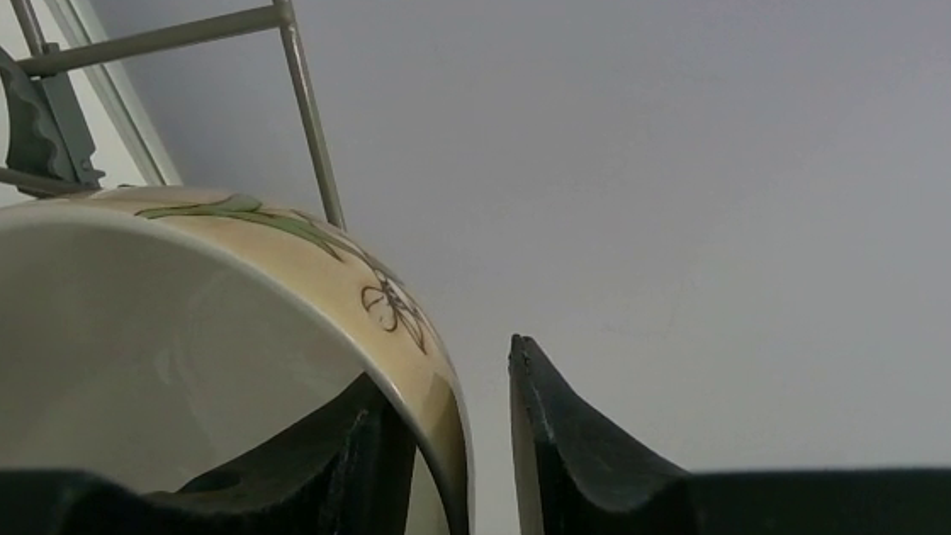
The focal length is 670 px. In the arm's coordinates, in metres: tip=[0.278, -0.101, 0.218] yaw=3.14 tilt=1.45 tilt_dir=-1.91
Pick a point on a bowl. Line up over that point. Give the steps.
Bowl: pixel (138, 332)
Spot straight below the gripper: (296, 366)
Gap right in the image ≈ -0.024 m
Gap up in the image ≈ 0.006 m
Image right, in the arm's axes = (cos(yaw), sin(yaw)) = (cos(3.14), sin(3.14)) = (-1.000, 0.002)
Image up, in the arm's axes = (-sin(yaw), cos(yaw)) = (-0.002, -1.000)
Move = gap right × image right + gap up × image up = -0.024 × (-1.000, 0.002) + 0.006 × (-0.002, -1.000) = (0.024, -0.006) m
Target = tip + move = (0.278, -0.101) + (0.024, -0.006) = (0.302, -0.107) m
Distance to move = √(0.024² + (-0.006)²) = 0.025 m
Lined up before the move (within 0.02 m)? 0.025 ≥ 0.02, so no
